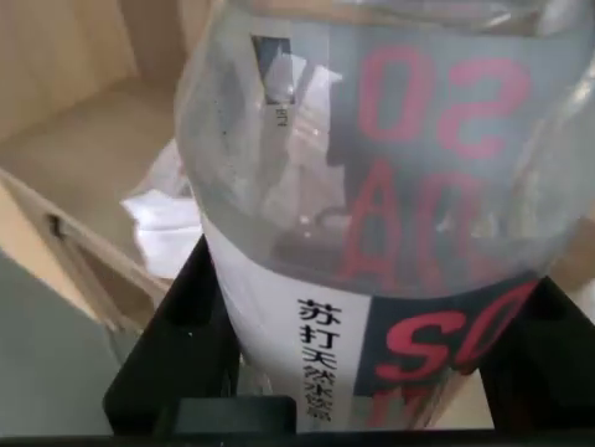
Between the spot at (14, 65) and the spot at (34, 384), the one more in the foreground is the spot at (14, 65).
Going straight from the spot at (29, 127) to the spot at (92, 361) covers 719 mm.
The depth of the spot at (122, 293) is 1056 mm.
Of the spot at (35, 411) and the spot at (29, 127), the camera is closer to the spot at (29, 127).
